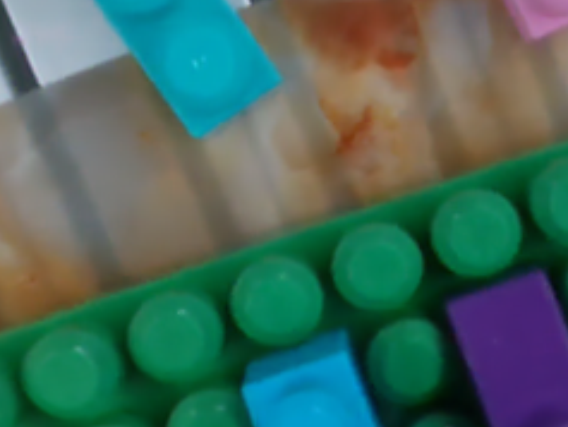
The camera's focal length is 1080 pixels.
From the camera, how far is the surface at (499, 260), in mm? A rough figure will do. Relative to the camera, the surface at (499, 260) sits at a depth of 320 millimetres.
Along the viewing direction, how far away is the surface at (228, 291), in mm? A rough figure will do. The surface at (228, 291) sits 341 millimetres from the camera.
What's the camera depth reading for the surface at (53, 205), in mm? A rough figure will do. The distance between the camera and the surface at (53, 205) comes out to 365 millimetres.
